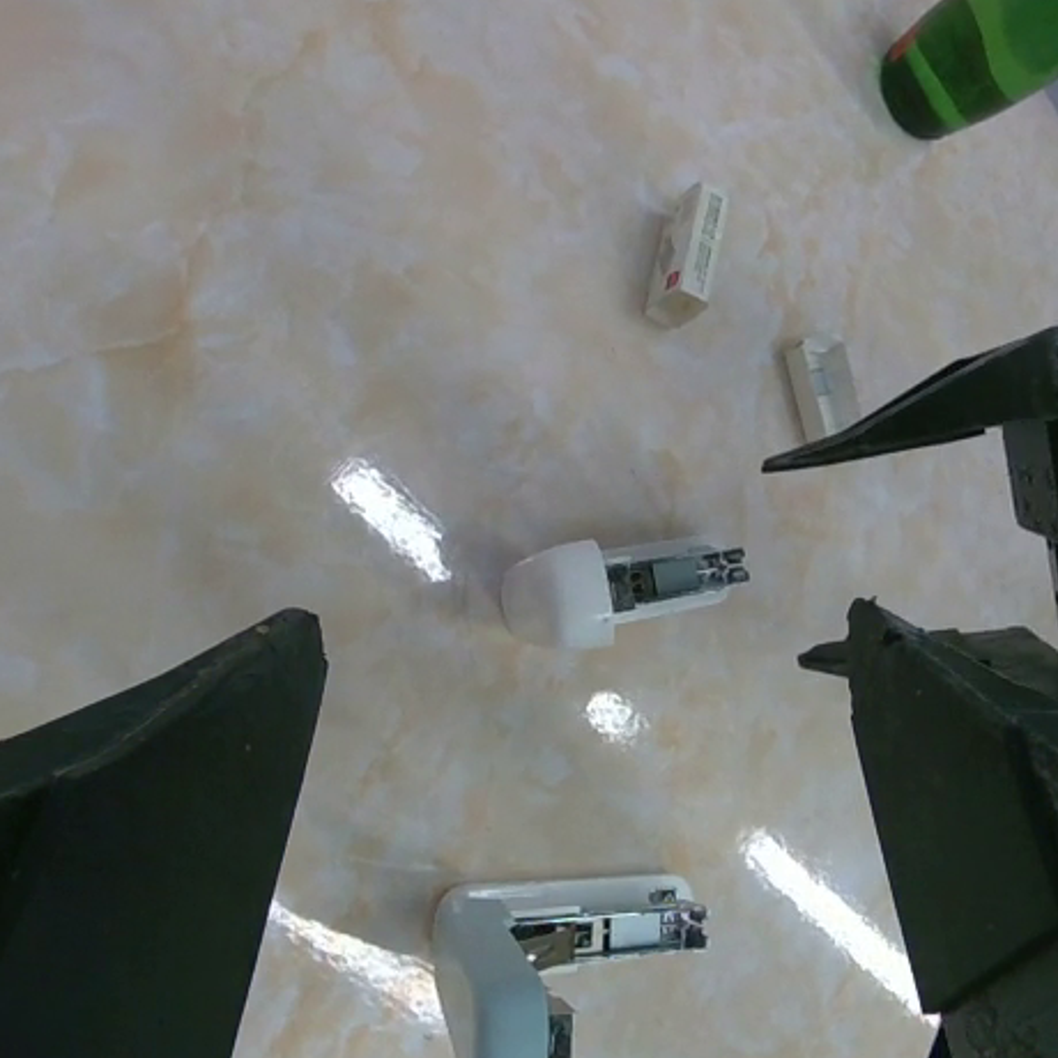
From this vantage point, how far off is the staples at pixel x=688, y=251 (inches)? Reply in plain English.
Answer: The staples at pixel x=688, y=251 has a depth from the camera of 14.8 in.
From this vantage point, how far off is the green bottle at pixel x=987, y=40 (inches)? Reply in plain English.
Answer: The green bottle at pixel x=987, y=40 has a depth from the camera of 18.0 in.
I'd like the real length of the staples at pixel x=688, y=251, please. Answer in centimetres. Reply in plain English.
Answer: Taking its longest dimension, the staples at pixel x=688, y=251 measures about 6.1 cm.
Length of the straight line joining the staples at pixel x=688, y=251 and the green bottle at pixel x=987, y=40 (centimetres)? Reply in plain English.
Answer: The actual distance between the staples at pixel x=688, y=251 and the green bottle at pixel x=987, y=40 is close to 22.6 cm.
